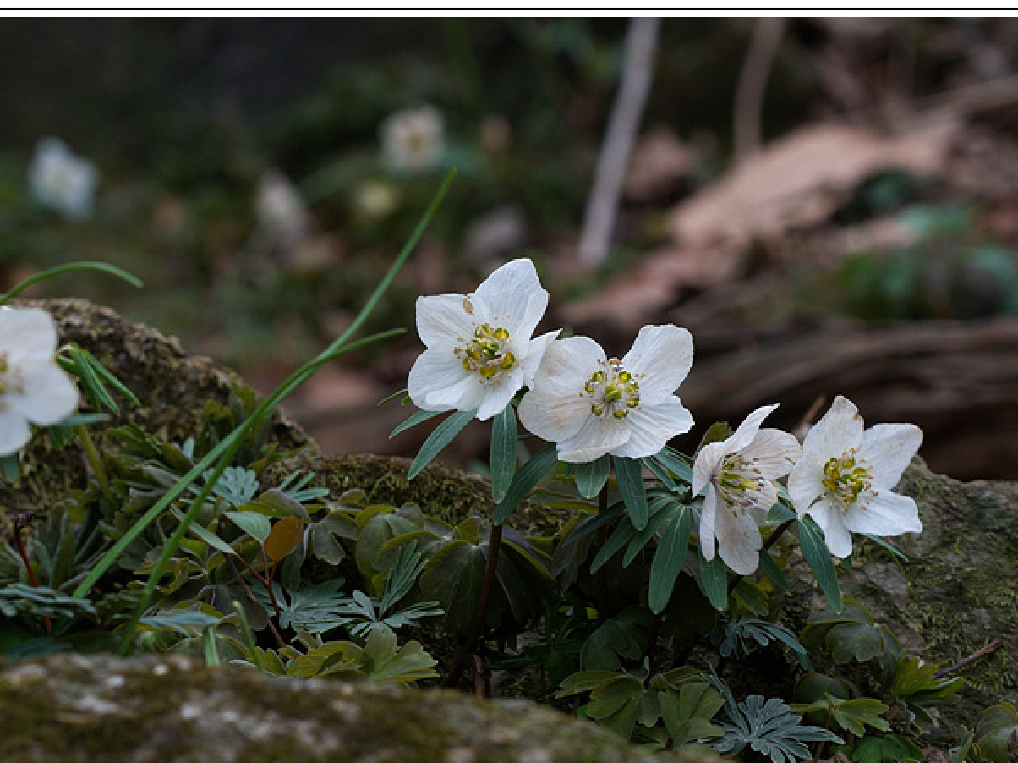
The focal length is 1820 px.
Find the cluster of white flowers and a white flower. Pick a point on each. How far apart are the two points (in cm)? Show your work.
Cluster of white flowers: pixel (656, 417), depth ≈ 23.9 cm
White flower: pixel (611, 396), depth ≈ 23.7 cm
Offset across the image ≈ 0.7 cm
Depth offset = 23.9 - 23.7 = 0.2 cm
Distance = sqrt(offset across the image^2 + depth offset^2) = sqrt(0.7^2 + 0.2^2) = 0.7 cm
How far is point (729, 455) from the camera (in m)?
0.241
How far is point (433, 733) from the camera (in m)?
0.210
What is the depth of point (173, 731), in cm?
20.6
